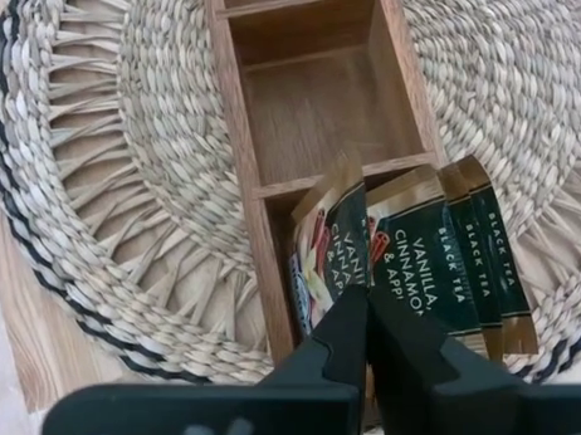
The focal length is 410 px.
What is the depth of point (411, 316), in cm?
8.6
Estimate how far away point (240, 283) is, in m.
0.195
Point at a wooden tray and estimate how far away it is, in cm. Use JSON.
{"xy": [322, 81], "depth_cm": 20.4}
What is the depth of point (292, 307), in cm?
14.8
